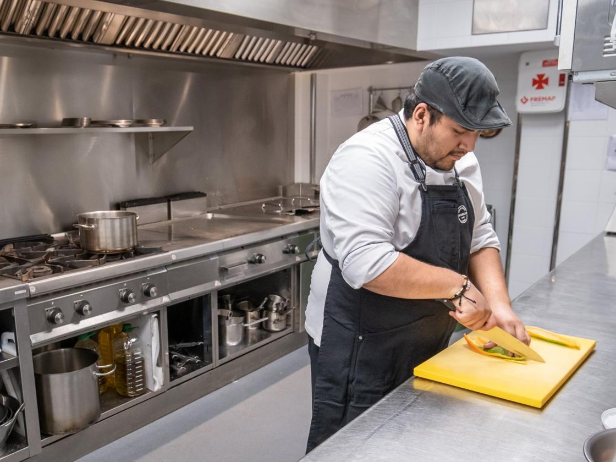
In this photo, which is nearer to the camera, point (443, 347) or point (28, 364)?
point (443, 347)

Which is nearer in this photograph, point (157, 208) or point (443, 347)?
point (443, 347)

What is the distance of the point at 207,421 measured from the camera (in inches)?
104

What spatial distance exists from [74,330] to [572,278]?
76.3 inches

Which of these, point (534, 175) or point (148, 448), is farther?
point (534, 175)

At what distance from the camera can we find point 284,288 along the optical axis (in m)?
3.41

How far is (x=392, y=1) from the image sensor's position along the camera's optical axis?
3223 millimetres

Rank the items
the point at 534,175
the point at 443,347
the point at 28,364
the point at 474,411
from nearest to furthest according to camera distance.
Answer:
the point at 474,411 < the point at 443,347 < the point at 28,364 < the point at 534,175

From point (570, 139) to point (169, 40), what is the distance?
2.43 m

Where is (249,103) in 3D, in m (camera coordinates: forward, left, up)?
(3.89, 0.40, 0.88)

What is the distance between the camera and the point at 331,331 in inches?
60.4

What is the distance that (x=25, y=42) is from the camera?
2.57 meters

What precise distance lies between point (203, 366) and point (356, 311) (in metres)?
1.60

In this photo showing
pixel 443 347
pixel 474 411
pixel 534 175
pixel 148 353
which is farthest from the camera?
pixel 534 175

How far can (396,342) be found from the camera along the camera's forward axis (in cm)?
150

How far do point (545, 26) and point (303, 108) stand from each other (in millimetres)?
1843

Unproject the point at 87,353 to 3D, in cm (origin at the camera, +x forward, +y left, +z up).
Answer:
(246, 97, -54)

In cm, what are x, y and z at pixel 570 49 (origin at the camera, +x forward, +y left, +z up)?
(129, -60, 41)

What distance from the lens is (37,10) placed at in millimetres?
2467

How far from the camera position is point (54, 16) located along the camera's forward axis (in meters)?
2.54

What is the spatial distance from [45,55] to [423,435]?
2.52 m

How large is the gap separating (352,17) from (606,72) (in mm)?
1897

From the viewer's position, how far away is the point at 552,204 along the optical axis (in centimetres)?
357
